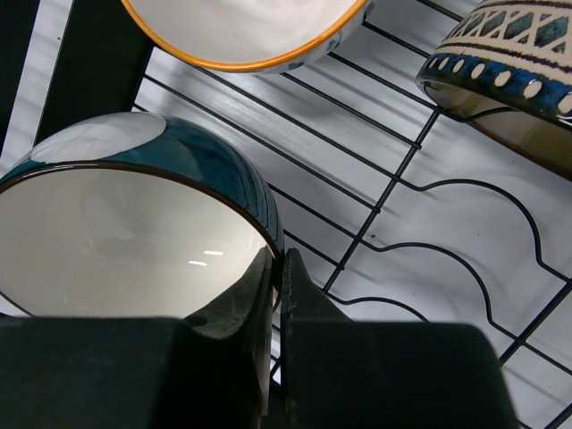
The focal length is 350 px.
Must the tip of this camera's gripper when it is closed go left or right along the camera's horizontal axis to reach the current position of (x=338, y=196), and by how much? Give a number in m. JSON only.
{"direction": "right", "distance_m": 0.031}

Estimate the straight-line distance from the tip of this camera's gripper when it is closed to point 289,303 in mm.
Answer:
62

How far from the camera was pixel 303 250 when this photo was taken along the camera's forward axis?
0.210 m

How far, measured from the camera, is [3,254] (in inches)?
4.92

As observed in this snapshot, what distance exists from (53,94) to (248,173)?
10.7 centimetres

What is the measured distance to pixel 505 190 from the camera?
17.5 cm

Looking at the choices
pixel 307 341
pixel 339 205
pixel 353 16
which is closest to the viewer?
pixel 307 341

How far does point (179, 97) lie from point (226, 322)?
0.180 metres

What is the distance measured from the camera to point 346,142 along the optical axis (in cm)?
19.1

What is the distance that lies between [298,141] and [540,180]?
12.4cm

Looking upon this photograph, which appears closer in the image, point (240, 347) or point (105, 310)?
point (240, 347)

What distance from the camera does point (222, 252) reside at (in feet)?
0.567

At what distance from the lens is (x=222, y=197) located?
109 mm

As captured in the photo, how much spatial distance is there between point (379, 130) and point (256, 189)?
0.087m

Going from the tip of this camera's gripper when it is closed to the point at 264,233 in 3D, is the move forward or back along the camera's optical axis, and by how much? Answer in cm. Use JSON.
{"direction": "back", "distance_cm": 2.7}

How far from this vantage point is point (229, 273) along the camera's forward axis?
0.562 ft

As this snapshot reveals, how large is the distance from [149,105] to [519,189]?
0.218 metres

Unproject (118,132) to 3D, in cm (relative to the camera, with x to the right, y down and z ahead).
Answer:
(-5.5, -2.5, 11.0)

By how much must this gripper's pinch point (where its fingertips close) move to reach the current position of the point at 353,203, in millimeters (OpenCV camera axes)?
(39, -24, 48)

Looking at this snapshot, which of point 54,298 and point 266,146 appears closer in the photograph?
point 54,298

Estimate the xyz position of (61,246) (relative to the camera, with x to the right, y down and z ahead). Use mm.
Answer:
(-97, 14, 145)

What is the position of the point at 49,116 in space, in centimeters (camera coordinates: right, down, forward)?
(-11.7, -4.6, 16.6)

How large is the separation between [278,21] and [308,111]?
4.8cm

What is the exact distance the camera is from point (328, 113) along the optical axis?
19.0 cm

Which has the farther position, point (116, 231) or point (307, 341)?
point (116, 231)

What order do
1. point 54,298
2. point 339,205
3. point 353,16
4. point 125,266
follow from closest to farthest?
1. point 353,16
2. point 54,298
3. point 125,266
4. point 339,205

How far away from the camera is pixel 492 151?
17.2 cm
